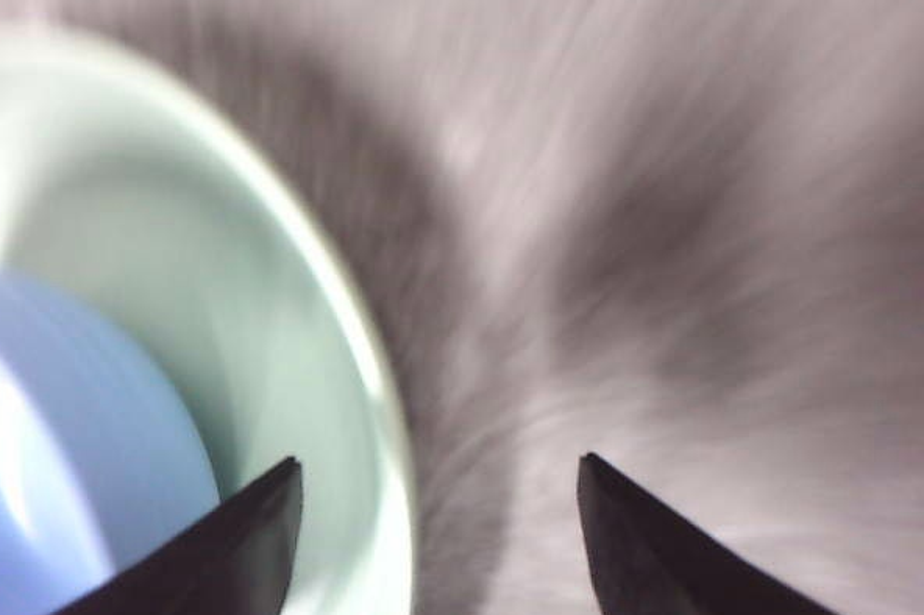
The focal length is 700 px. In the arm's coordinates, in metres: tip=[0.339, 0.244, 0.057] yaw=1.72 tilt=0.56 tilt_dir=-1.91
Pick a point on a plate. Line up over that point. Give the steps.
Plate: at (83, 172)
Where the gripper would land: (511, 434)
Error right in the picture ≈ -0.114 m
Error up in the picture ≈ 0.057 m
Picture right, in the arm's axes = (cos(yaw), sin(yaw)) = (cos(1.72), sin(1.72)) = (-0.149, 0.989)
Picture up, in the arm's axes = (-sin(yaw), cos(yaw)) = (-0.989, -0.149)
Move = error right × picture right + error up × picture up = -0.114 × (-0.149, 0.989) + 0.057 × (-0.989, -0.149) = (-0.039, -0.121) m
New position = tip + move = (0.339, 0.244) + (-0.039, -0.121) = (0.300, 0.123) m
Length of the move = √((-0.039)² + (-0.121)²) = 0.127 m
Lined up already (within 0.02 m)? 0.127 ≥ 0.02, so no
